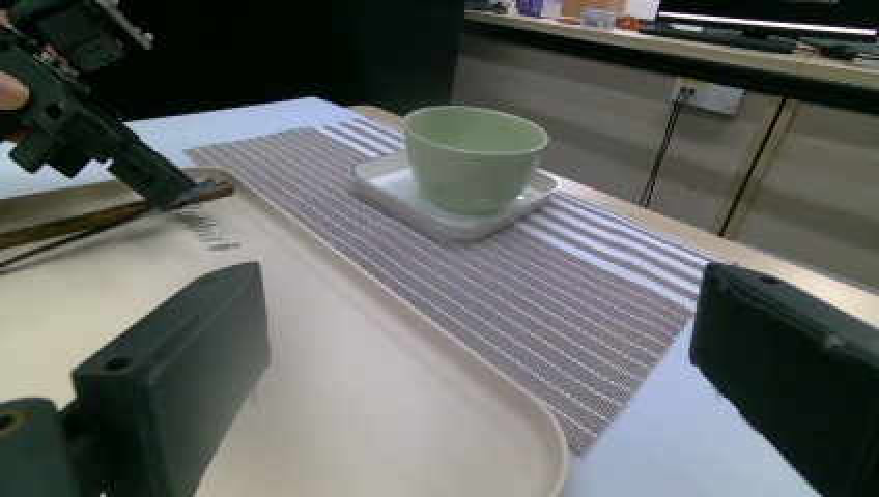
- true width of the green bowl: 10.0 cm
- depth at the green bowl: 33.2 cm
